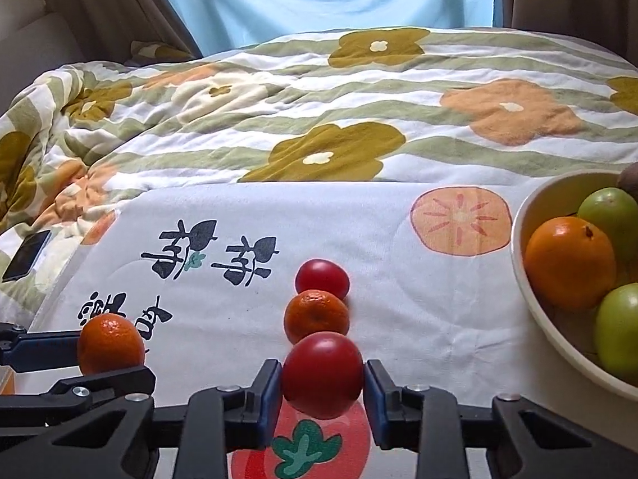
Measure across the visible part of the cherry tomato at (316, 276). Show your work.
Actual span ≈ 3.5 cm
Edge pixels: (297, 274), (349, 281)
Apparent span = √((349 - 297)² + (281 - 274)²) = 52 px
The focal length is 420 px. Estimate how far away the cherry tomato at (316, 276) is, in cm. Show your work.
Distance = focal length · actual span / apparent span = 420 · 3.5 / 52 = 28.3 cm
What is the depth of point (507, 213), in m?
0.31
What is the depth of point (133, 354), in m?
0.18
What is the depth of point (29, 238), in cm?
77.4
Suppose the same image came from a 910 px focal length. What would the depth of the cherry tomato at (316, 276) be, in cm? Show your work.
Distance = focal length · actual span / apparent span = 910 · 3.5 / 52 = 61.2 cm
